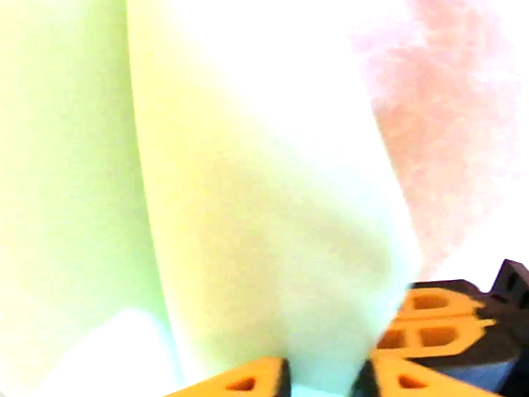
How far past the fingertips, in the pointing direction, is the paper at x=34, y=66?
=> Roughly 21 mm.
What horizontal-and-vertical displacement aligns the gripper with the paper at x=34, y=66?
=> Left: 49 mm and up: 55 mm.
